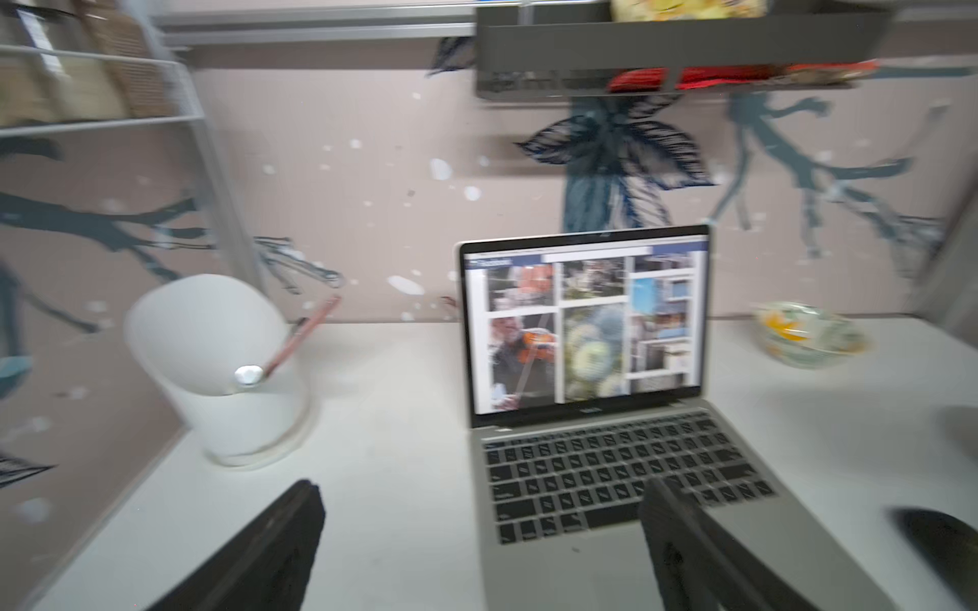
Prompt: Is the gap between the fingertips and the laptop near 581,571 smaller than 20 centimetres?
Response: Nope

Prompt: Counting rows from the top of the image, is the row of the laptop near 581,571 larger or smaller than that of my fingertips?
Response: Larger

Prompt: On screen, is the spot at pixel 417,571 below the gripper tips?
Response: Yep

